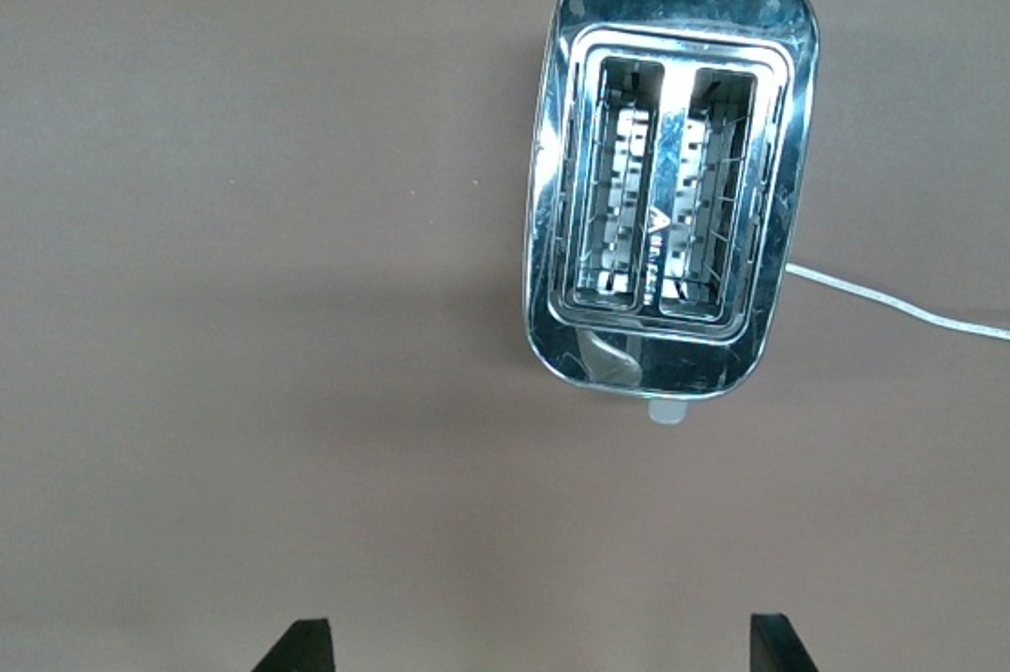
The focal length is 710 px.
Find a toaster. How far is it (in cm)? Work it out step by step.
Position in the image: (669, 178)
Edge pixels: (532, 160), (798, 193)
Size in pixels = √((798 − 532)² + (193 − 160)²) = 268 px
Real size ≈ 15.3 cm
Depth = focal length × real size / size in pixels = 710 × 15.3 / 268 = 40.5 cm
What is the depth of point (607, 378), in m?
0.432
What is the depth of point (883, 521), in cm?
63.7
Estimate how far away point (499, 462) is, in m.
0.646
